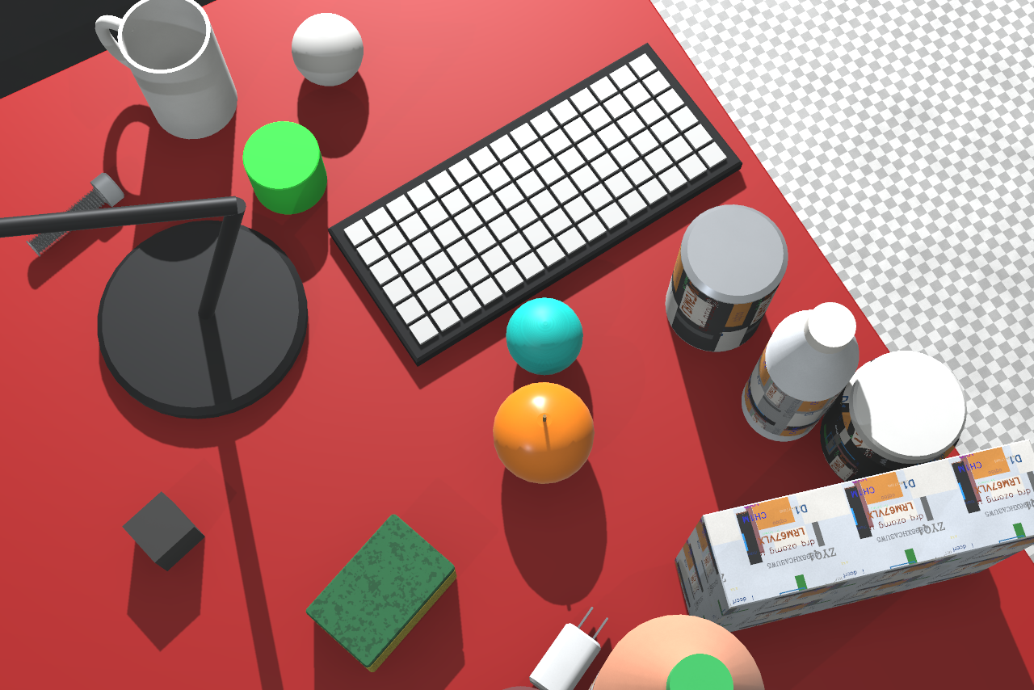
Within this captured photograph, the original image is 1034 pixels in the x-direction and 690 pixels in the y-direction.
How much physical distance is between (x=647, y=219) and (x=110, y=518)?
18.03 inches

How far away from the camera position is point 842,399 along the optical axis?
922 mm

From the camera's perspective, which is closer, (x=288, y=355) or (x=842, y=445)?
(x=842, y=445)

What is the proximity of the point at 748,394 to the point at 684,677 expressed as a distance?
37.1cm

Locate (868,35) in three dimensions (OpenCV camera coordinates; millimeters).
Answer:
(523, -459, 1992)

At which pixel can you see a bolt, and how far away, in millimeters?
(91, 200), 1035 millimeters

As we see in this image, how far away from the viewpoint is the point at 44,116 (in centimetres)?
107.9

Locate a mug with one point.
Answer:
(170, 44)

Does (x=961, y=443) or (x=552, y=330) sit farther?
(x=961, y=443)

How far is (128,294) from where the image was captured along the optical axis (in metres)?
1.009

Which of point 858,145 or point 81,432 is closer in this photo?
point 81,432

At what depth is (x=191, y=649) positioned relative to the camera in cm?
94.1

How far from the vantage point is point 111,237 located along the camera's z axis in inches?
41.10

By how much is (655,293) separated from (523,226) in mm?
114

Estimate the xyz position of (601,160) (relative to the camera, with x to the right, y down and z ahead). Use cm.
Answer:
(6.6, -14.4, 104.7)

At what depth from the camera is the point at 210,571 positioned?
0.959 meters

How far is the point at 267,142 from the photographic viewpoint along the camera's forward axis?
3.349 feet

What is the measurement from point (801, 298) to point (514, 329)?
229 millimetres

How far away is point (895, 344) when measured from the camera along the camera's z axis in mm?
1833
